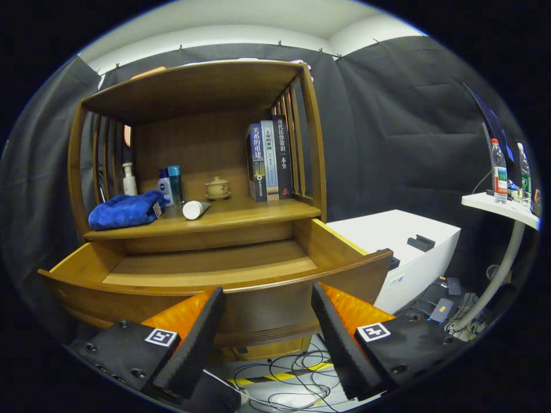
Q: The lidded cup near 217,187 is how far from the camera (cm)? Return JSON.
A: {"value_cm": 59.8}
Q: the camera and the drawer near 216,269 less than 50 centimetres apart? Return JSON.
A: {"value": true}
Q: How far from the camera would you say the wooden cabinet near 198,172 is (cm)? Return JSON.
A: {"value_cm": 66.3}
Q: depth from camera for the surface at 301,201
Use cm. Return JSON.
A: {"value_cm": 48.9}
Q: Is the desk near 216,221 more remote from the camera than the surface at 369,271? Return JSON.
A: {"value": true}
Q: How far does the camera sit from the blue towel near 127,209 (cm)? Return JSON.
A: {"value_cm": 32.9}
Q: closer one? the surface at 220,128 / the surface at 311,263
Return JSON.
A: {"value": "surface at 311,263"}
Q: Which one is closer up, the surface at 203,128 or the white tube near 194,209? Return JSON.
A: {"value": "white tube near 194,209"}
